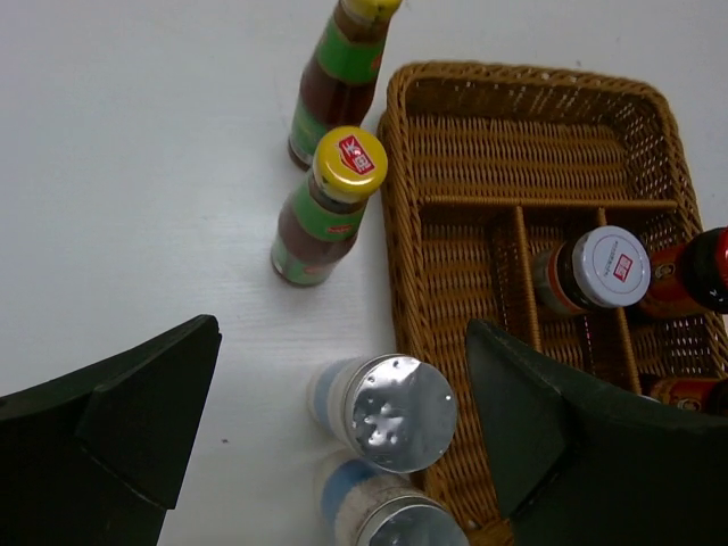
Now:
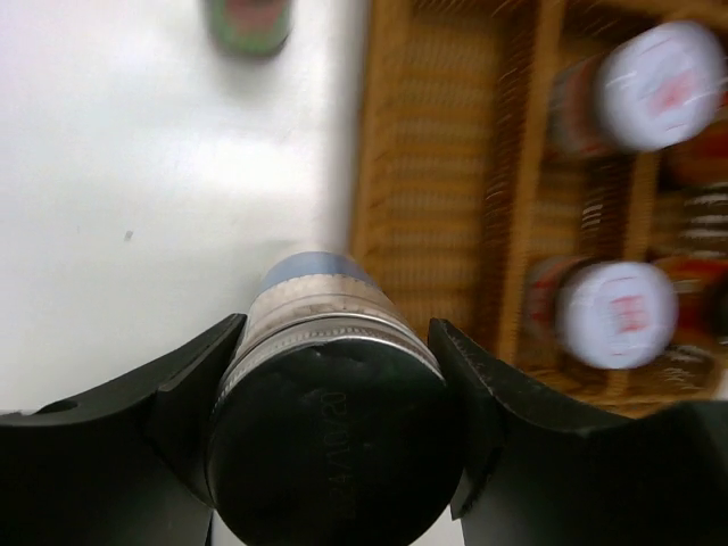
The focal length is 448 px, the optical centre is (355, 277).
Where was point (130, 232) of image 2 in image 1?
[225, 440]
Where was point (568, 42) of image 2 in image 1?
[533, 231]
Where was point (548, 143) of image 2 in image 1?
[543, 309]
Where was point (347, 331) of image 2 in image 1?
moved
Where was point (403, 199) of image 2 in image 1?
[440, 370]
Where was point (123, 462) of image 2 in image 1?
on the gripper
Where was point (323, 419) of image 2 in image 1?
moved
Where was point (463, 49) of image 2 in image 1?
[460, 249]
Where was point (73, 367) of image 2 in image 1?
out of view
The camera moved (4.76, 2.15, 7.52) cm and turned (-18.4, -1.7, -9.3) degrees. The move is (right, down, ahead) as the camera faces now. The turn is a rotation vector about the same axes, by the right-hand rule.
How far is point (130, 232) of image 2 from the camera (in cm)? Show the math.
Match in image 1: (225, 440)
Lens distortion: small
With the camera's turn undone = (225, 440) rotated by (18.4, 1.7, 9.3) degrees = (234, 269)
Shift in x = 234 - 130 = 104 px
Pixels from centre = 234 - 355 = -121 px
Depth = (focal length * move right - pixels from centre * move ahead) / shift = (448 * 4.76 - (-121) * 7.52) / 104 = (2132.48 - (-909.92)) / 104 = 3042.4 / 104 = 29.3 cm
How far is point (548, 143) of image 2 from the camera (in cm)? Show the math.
Match in image 1: (543, 309)
Lens distortion: small
With the camera's turn undone = (543, 309) rotated by (18.4, 1.7, 9.3) degrees = (566, 196)
Shift in y = 196 - 143 = 53 px
Pixels from centre = 196 - 277 = -81 px
Depth = (focal length * move down - pixels from centre * move ahead) / shift = (448 * 2.15 - (-81) * 7.52) / 53 = (963.2 - (-609.12)) / 53 = 1572.32 / 53 = 29.7 cm
